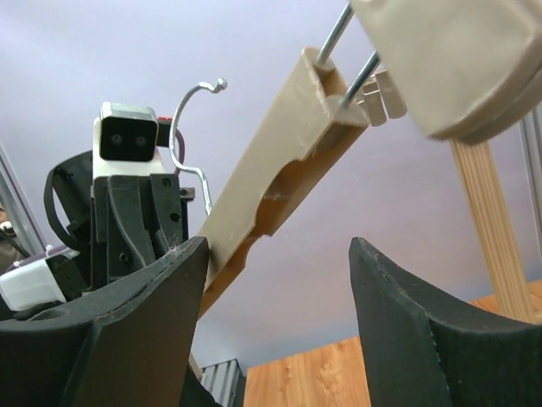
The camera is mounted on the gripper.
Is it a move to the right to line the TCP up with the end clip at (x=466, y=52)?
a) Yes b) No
a
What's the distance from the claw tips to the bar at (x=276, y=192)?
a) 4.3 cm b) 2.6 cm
a
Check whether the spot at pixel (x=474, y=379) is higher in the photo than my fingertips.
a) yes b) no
b
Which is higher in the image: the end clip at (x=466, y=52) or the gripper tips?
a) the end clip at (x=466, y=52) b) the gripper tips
a
